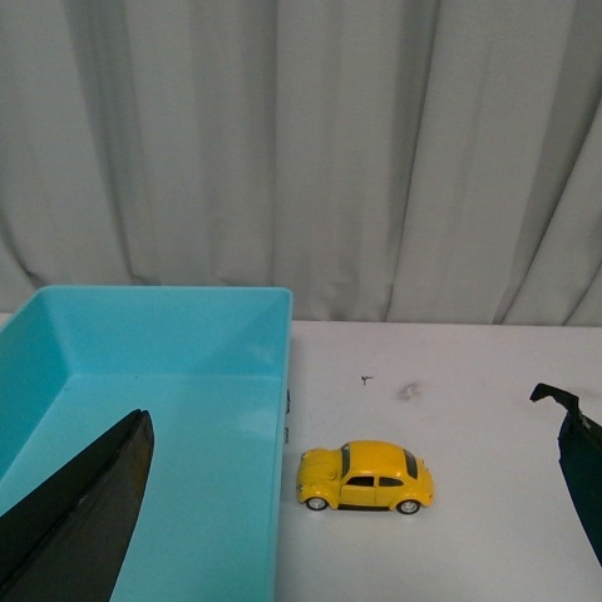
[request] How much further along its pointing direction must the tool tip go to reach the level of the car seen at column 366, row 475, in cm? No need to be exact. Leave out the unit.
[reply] 18
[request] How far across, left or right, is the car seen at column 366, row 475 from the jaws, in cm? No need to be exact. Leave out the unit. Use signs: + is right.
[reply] +4
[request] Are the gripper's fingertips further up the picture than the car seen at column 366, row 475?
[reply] yes
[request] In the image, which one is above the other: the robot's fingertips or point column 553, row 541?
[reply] the robot's fingertips
